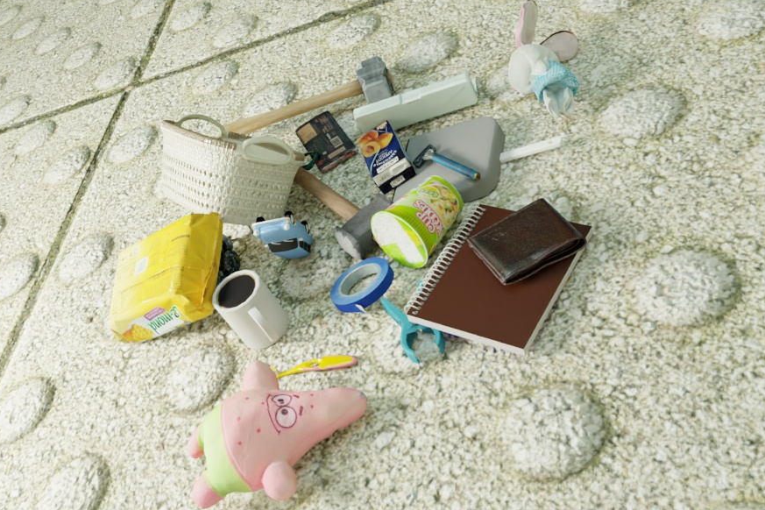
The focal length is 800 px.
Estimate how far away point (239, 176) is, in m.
1.211
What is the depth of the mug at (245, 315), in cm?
112.7
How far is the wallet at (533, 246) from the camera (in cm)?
102.0
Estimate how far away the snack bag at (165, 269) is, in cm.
120.6
